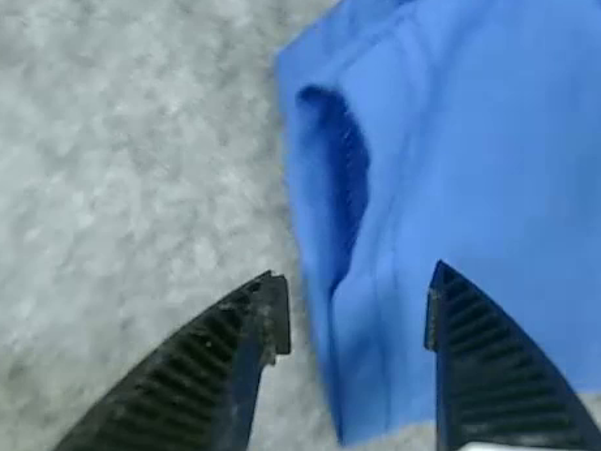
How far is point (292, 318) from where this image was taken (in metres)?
0.156

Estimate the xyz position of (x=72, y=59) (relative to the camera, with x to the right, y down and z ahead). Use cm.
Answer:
(-4.7, -3.4, 12.3)

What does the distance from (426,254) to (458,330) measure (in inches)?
1.62

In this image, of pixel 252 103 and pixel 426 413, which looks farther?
pixel 426 413

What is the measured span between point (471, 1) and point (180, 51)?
0.063 meters

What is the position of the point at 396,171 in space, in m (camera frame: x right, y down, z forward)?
(0.023, -0.013, 0.139)

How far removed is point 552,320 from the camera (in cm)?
15.7

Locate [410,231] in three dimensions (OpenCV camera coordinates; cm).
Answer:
(2.7, 0.1, 14.6)

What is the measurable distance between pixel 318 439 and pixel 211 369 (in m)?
0.087

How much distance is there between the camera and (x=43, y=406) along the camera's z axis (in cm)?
16.1

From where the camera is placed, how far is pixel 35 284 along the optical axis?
145 mm

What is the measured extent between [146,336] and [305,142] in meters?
0.065

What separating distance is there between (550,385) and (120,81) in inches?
3.96

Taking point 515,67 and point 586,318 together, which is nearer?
point 515,67

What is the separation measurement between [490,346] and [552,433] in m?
0.021

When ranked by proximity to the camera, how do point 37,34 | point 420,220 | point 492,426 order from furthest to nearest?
point 420,220
point 37,34
point 492,426

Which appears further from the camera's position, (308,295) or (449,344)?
(308,295)

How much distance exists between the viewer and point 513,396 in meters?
0.091

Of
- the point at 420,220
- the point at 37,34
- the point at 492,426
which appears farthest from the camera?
the point at 420,220

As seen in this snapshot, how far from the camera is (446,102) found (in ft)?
0.438

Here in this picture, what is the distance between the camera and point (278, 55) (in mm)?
126

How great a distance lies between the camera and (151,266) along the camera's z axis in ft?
0.478

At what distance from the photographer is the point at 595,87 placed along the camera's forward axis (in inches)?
5.29
